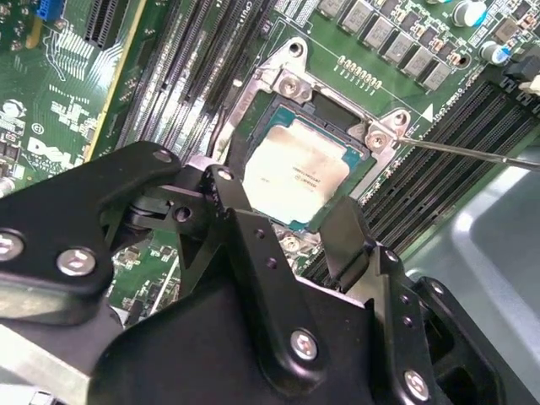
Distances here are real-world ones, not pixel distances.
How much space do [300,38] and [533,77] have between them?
89mm

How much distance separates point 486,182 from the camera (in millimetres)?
170

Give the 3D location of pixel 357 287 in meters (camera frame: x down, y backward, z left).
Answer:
(0.029, -0.110, -0.029)

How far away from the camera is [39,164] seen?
0.16 metres

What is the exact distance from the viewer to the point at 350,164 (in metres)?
0.16

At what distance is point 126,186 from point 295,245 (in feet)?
0.38

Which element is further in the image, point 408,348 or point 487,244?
point 487,244

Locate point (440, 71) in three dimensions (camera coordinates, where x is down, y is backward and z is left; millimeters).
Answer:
(-52, -133, -69)

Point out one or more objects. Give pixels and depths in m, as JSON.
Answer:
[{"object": "cpu", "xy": [294, 169], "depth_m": 0.154}]

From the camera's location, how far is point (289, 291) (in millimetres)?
72

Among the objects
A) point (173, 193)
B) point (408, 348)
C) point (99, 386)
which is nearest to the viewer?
point (99, 386)

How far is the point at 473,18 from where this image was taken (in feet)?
0.40

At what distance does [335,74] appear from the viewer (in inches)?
5.49

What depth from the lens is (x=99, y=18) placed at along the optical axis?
0.391 feet

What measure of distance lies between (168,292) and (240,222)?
0.14 m

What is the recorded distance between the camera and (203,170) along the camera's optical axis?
0.12m

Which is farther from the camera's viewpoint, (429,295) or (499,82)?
(499,82)

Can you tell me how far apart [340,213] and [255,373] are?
0.10m
